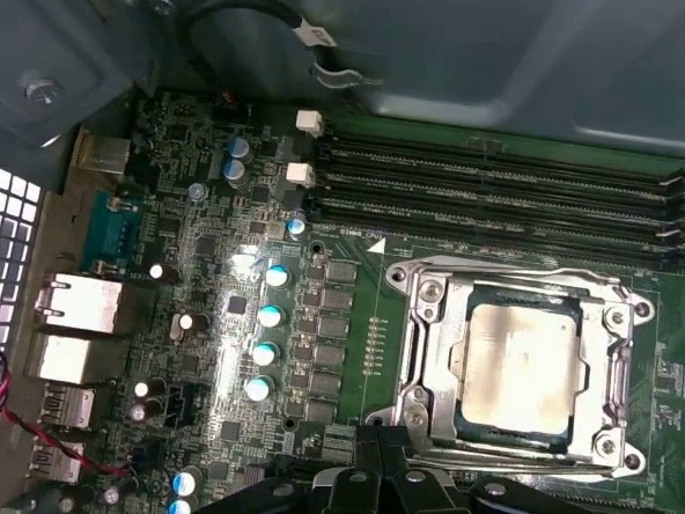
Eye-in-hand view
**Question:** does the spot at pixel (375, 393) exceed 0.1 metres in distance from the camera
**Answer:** yes

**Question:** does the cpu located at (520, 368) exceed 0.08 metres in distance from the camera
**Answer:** yes

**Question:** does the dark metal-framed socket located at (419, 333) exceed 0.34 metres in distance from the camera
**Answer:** no

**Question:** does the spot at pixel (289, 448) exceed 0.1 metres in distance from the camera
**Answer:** yes

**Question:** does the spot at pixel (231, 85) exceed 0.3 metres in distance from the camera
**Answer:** no

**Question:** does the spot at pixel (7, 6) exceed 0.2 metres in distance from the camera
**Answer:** no

